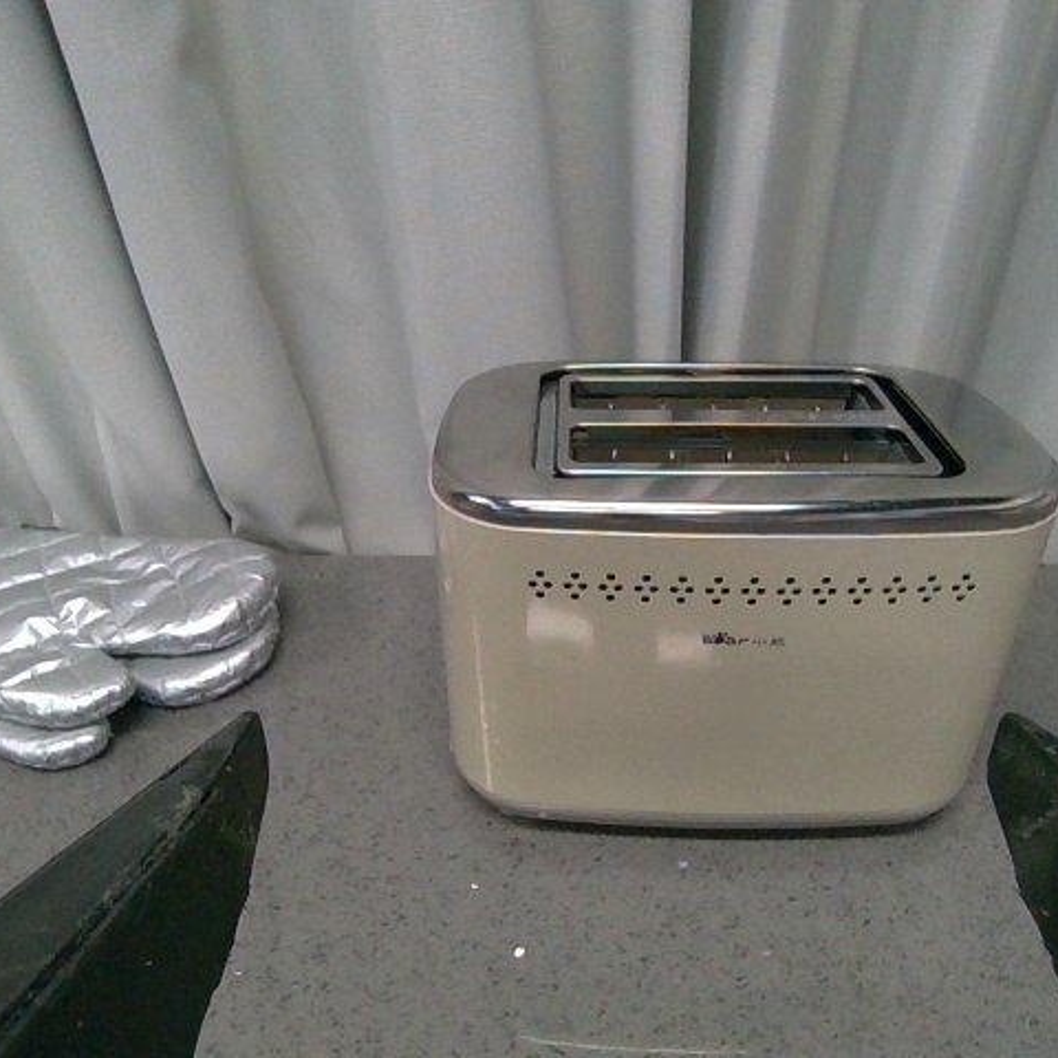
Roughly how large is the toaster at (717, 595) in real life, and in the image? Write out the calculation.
Real size ~ 23.4 cm
Endpoints: (441, 595), (1026, 595)
Size in pixels = 1026 - 441 = 585 px
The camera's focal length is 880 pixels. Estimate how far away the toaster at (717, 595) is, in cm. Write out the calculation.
Depth = focal length * real size / size in pixels = 880 * 23.4 / 585 = 35.2 cm
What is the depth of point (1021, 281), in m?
0.560
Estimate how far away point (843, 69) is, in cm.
49.4
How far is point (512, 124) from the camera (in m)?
0.477
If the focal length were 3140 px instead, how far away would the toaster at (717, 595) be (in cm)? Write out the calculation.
Depth = focal length * real size / size in pixels = 3140 * 23.4 / 585 = 125.6 cm
